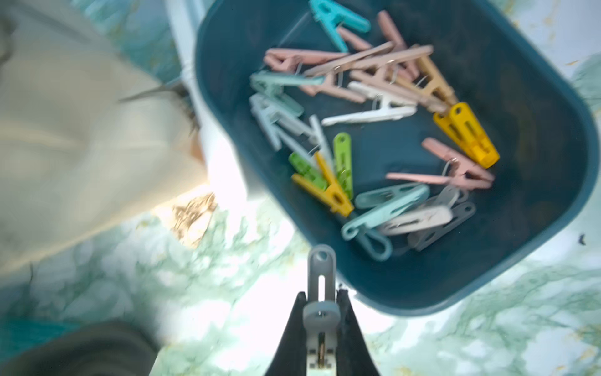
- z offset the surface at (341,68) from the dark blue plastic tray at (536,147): 4.2 centimeters.
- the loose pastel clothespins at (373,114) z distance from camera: 17.2 centimeters.
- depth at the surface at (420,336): 19.1 centimeters.
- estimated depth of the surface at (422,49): 16.4 centimeters.
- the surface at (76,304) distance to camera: 27.1 centimeters.
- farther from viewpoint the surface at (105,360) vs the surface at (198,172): The surface at (105,360).
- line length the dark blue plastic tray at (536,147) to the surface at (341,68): 14.7 centimeters.
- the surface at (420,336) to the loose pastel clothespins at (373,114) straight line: 19.0 centimeters.
